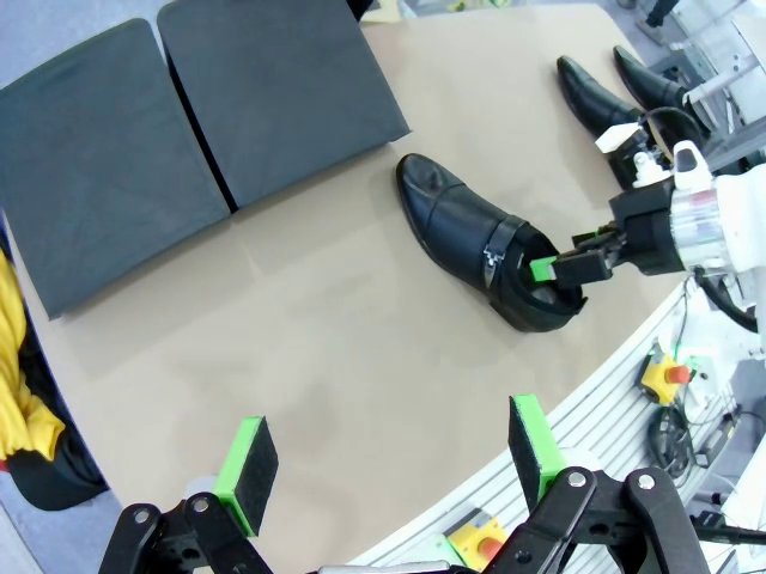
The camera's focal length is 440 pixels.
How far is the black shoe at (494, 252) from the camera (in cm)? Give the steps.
Real size ≈ 26.2 cm
Opposite edges: (396, 171), (571, 316)
Size in pixels = sqrt((571 - 396)^2 + (316 - 171)^2) = 227 px
Depth = focal length * real size / size in pixels = 440 * 26.2 / 227 = 50.8 cm
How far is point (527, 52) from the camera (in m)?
0.65
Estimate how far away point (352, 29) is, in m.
0.44
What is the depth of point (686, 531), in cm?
6.7
